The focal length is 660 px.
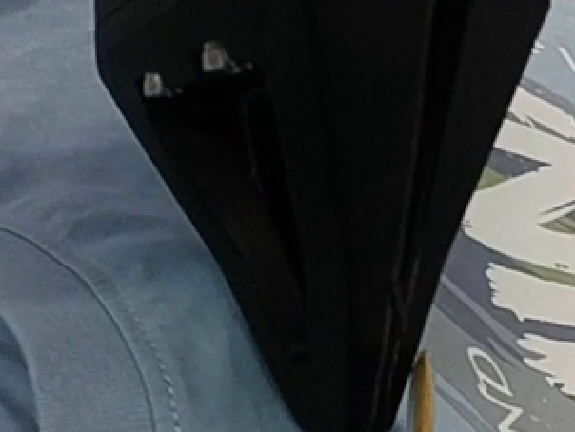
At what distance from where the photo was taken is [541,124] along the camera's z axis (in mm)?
274

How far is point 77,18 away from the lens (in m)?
0.21

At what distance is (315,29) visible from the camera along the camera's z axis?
6.9cm

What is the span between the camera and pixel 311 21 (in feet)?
0.23

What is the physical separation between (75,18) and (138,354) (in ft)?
0.48

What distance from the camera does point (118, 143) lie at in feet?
0.59

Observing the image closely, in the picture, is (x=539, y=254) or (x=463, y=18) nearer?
(x=463, y=18)

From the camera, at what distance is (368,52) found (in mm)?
73

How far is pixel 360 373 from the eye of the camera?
9.4cm

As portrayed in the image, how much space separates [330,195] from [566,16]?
1.124 feet

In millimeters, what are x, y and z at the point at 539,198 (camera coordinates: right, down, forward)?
(98, -7, 242)

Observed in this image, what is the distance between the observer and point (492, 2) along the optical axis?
0.08 meters

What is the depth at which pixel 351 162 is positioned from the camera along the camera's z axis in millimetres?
78

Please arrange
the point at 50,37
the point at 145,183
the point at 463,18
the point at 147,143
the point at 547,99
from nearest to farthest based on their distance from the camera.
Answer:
the point at 463,18 < the point at 147,143 < the point at 145,183 < the point at 50,37 < the point at 547,99

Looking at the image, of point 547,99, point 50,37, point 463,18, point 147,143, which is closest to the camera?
point 463,18

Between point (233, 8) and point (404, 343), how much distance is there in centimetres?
5.4

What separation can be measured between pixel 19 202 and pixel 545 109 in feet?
0.76

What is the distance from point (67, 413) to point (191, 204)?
4.1cm

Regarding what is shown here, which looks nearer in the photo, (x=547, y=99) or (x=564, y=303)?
(x=564, y=303)

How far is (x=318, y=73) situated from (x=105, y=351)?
0.212 feet

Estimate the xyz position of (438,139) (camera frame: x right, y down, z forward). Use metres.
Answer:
(0.020, -0.010, 0.086)

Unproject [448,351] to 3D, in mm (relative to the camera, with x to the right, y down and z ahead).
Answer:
(46, 40, 185)

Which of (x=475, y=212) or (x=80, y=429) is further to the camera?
(x=475, y=212)
